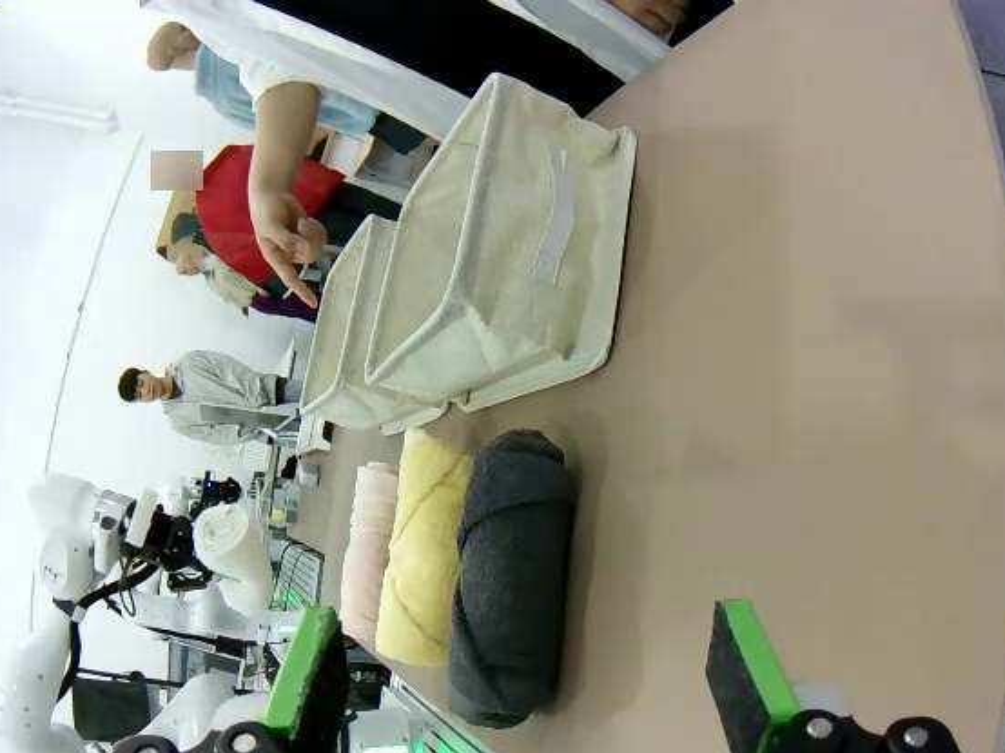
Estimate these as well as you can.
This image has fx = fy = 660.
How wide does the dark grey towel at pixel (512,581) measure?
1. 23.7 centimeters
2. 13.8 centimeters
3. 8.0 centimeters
3. 8.0 centimeters
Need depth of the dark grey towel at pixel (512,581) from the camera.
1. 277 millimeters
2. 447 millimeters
2. 447 millimeters
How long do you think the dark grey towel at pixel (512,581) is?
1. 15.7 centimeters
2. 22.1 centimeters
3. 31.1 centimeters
2. 22.1 centimeters
